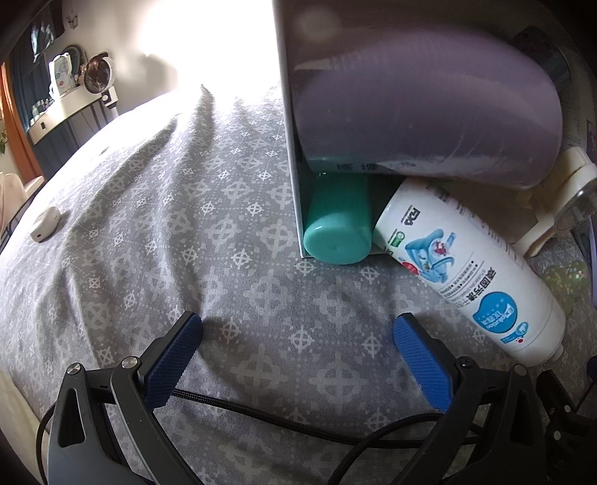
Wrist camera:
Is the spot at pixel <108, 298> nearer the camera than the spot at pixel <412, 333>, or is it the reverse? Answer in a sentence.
Measured from the camera, the closer of the spot at pixel <108, 298> and the spot at pixel <412, 333> is the spot at pixel <412, 333>.

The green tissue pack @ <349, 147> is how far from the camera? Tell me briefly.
This photo doesn't show any green tissue pack.

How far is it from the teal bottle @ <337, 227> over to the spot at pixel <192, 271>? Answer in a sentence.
The spot at pixel <192, 271> lies at a distance from the teal bottle @ <337, 227> of about 8.6 cm.

